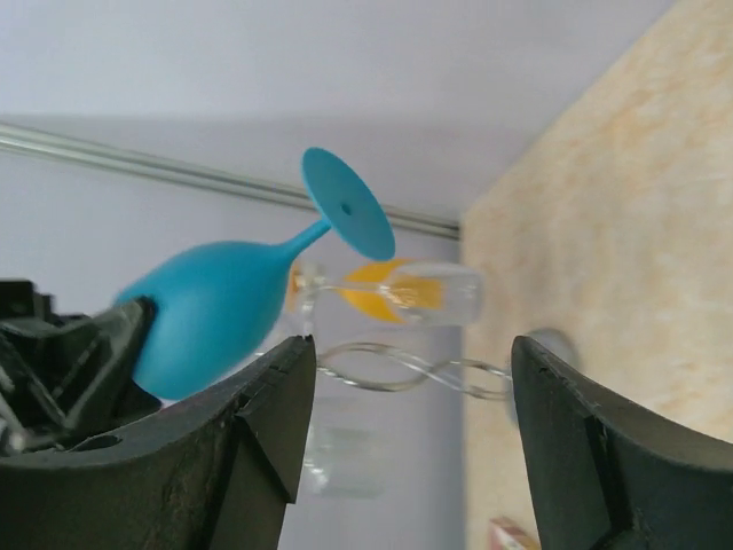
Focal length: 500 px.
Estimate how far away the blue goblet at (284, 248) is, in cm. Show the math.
Physical size ≈ 16.1 cm
Opposite edges: (142, 348), (369, 190)
Size in the image = √((369 − 142)² + (348 − 190)²) = 277 px
Distance from the camera = focal length × physical size / size in the image = 500 × 16.1 / 277 = 29.1 cm
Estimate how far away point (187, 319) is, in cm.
28.1
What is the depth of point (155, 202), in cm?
83.9
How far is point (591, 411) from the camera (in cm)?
8.9
